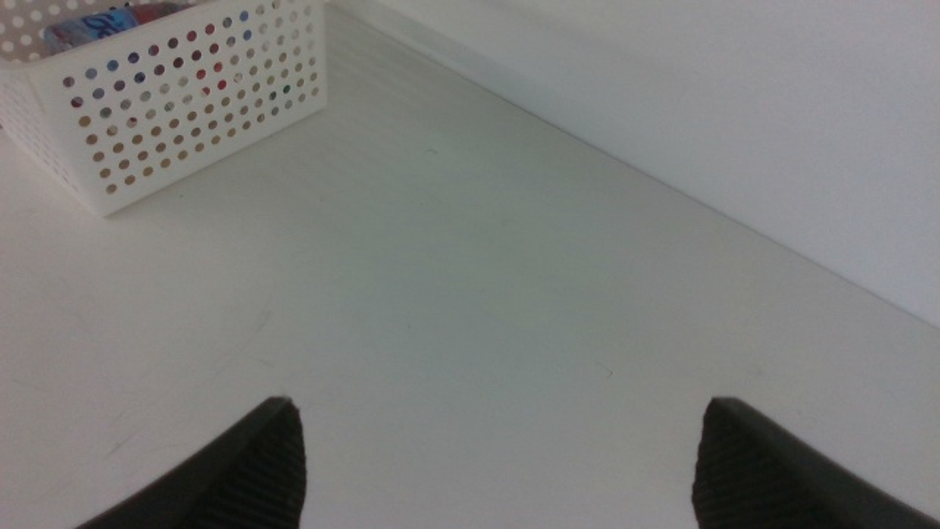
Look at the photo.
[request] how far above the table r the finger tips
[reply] The fingertips are 27.7 centimeters off the table.
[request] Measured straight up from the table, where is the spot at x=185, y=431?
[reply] Relative to the table, the height of the spot at x=185, y=431 is 0.0 centimeters.
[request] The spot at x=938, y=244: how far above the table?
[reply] Relative to the table, the height of the spot at x=938, y=244 is 6.4 centimeters.
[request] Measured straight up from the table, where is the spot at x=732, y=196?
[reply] The spot at x=732, y=196 is 2.1 centimeters above the table.
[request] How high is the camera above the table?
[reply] The camera is 38.5 centimeters above the table.
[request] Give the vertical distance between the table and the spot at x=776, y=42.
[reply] Relative to the table, the height of the spot at x=776, y=42 is 15.5 centimeters.
